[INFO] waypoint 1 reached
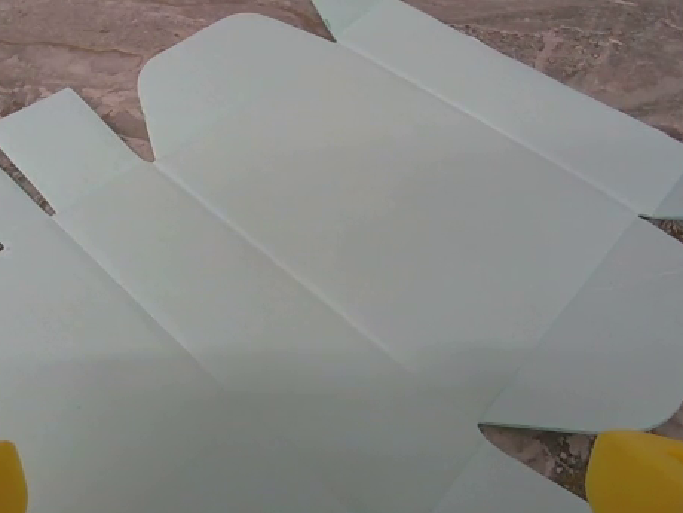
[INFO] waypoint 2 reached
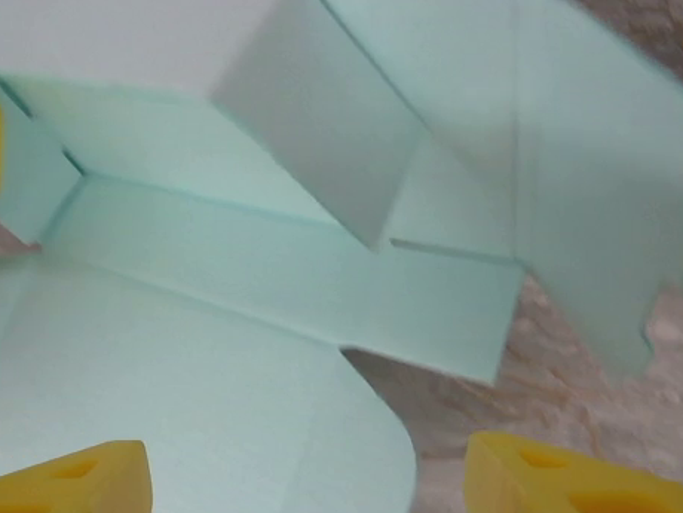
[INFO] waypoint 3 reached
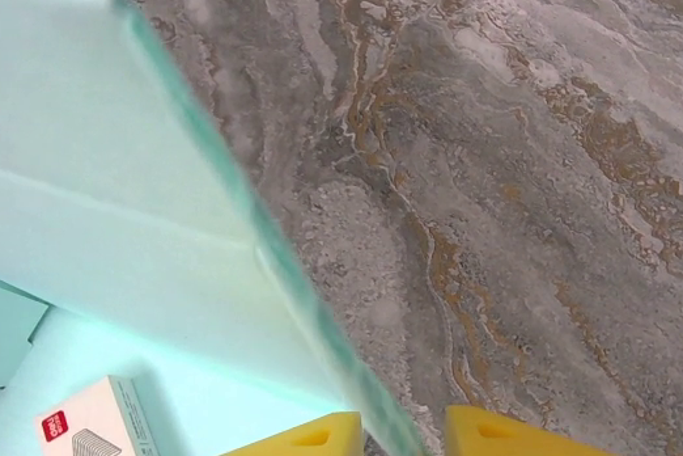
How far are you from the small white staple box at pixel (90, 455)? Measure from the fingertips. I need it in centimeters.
14.4 cm
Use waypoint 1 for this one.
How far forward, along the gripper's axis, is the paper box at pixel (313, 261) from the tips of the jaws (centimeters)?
9.9 cm
